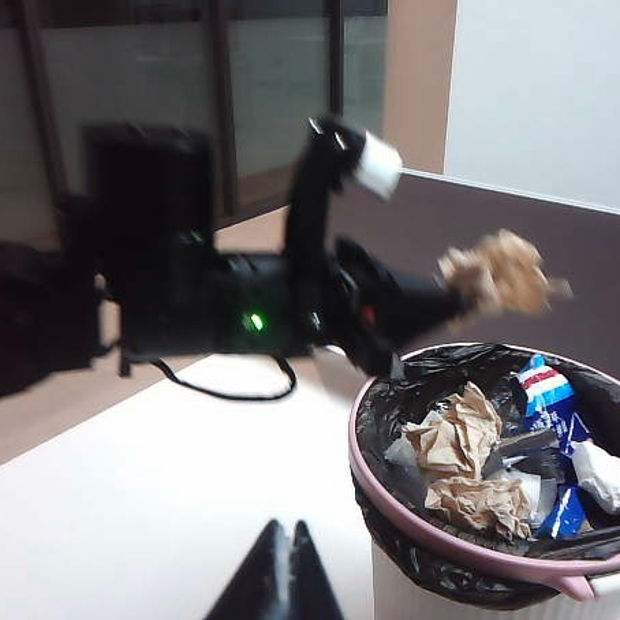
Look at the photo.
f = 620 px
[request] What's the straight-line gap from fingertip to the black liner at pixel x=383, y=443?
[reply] 0.417 m
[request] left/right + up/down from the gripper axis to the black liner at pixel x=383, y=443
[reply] right: 0.037 m, then down: 0.285 m
